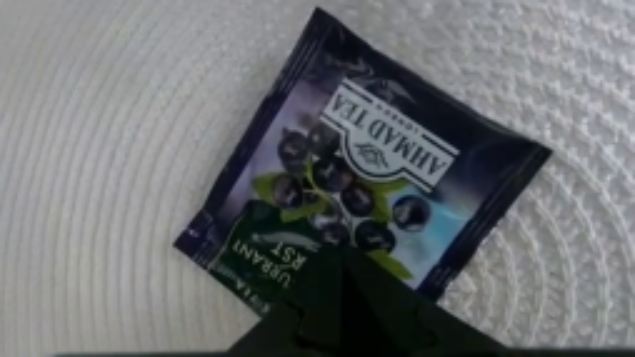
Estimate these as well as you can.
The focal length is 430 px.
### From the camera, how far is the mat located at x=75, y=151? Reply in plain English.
Looks like 12.6 centimetres.

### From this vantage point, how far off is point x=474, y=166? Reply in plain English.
Roughly 9.0 centimetres.

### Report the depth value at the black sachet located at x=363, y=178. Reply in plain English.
Depth: 9.5 centimetres.

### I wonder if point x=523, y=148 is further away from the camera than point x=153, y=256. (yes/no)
No

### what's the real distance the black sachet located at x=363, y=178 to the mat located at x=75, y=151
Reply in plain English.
Approximately 8.9 centimetres.

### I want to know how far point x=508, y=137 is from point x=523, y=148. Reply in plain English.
I'd say 0.4 centimetres.

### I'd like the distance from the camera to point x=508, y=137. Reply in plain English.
Roughly 8.9 centimetres.

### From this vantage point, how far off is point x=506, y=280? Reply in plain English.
About 9.4 centimetres from the camera.

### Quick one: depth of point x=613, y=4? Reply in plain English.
The camera is 9.6 centimetres from point x=613, y=4.

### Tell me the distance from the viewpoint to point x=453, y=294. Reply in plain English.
It's about 9.5 centimetres away.

